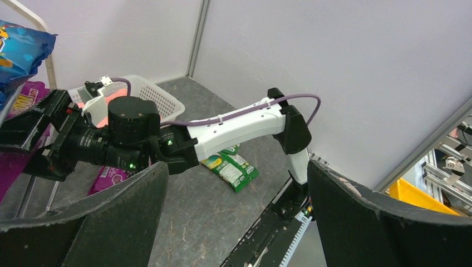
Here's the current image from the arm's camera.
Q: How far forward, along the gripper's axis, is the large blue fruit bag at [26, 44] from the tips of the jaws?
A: About 25.6 centimetres.
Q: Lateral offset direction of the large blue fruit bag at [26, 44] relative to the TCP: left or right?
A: Left.
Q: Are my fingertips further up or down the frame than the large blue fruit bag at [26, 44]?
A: Down.
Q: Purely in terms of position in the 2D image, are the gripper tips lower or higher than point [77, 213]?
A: Higher.
